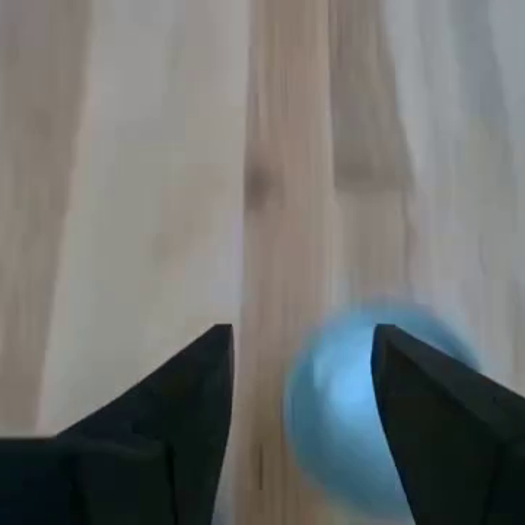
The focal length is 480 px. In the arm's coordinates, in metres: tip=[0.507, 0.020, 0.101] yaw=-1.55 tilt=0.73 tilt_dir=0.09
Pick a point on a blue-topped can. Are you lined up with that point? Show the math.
Blue-topped can: at (350, 401)
Spot straight below the gripper: (300, 396)
Gap right in the picture ≈ 0.021 m
Gap up in the picture ≈ -0.002 m
Picture right, in the arm's axes = (cos(yaw), sin(yaw)) = (cos(-1.55), sin(-1.55)) = (0.021, -1.000)
Picture up, in the arm's axes = (-sin(yaw), cos(yaw)) = (1.000, 0.021)
Move = gap right × picture right + gap up × picture up = 0.021 × (0.021, -1.000) + (-0.002) × (1.000, 0.021) = (-0.002, -0.021) m
Goal = tip + move = (0.507, 0.020) + (-0.002, -0.021) = (0.505, -0.001) m
Distance to move = √((-0.002)² + (-0.021)²) = 0.021 m
Lined up (within 0.02 m)? 0.021 ≥ 0.02, so no
